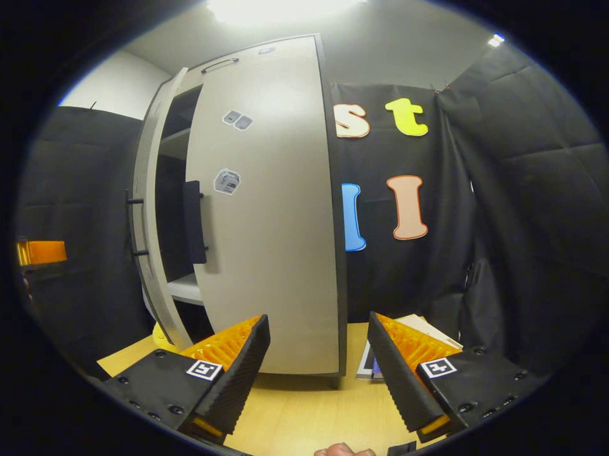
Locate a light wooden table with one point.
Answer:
[304, 411]

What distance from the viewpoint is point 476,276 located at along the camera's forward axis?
599mm

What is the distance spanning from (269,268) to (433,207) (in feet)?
2.48

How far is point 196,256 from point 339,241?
8.09 inches

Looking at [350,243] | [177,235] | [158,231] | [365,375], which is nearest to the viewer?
[365,375]

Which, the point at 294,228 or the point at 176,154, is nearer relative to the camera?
the point at 294,228

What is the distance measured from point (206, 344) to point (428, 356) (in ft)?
0.40

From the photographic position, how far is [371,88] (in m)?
0.79

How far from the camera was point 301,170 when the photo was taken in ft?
0.89

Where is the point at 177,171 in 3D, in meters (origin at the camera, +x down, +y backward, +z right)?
(-0.210, -0.545, -0.421)

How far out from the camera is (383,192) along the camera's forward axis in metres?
0.74

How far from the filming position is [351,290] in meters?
0.74

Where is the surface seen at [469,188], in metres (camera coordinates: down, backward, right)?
(-0.205, -0.650, 0.715)

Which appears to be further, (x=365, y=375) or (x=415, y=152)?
(x=415, y=152)

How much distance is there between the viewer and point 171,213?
522mm

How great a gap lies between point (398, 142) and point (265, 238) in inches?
31.20

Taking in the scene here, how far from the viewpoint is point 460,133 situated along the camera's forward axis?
0.62 meters

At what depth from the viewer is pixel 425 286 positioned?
0.72 m

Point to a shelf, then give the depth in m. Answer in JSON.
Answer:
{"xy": [186, 288], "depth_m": 0.443}
